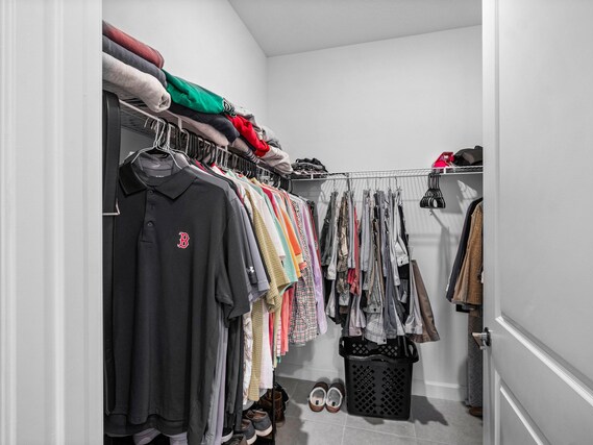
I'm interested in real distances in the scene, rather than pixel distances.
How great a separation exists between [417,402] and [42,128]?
8.31ft

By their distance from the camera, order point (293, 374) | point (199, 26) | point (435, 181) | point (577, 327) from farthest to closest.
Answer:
point (293, 374), point (435, 181), point (199, 26), point (577, 327)

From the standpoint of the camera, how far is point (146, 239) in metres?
0.98

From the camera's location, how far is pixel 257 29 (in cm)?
224

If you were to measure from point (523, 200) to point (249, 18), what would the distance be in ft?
7.13

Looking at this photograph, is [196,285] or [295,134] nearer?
[196,285]

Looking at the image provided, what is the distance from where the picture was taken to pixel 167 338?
3.20 ft

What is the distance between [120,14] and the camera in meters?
1.20

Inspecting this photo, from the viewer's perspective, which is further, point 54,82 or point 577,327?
point 577,327

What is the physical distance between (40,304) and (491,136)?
1.18 m

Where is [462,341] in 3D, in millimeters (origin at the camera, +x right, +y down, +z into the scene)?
(1233, 882, 2139)

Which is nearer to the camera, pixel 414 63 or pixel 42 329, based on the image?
pixel 42 329

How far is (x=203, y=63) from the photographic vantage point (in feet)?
5.63

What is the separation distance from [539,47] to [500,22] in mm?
297

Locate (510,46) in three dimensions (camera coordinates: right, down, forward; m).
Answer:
(0.60, -0.49, 0.80)

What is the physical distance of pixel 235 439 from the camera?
140cm

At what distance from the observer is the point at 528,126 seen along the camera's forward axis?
0.70 meters

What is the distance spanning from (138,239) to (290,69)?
214cm

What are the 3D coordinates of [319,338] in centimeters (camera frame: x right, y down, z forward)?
(19, 96, 243)

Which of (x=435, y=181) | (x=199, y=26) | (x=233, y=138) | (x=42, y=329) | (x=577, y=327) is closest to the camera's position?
(x=42, y=329)

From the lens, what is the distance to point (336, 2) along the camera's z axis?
76.4 inches

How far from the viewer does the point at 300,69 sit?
99.6 inches

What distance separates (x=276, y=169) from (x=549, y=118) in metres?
1.55
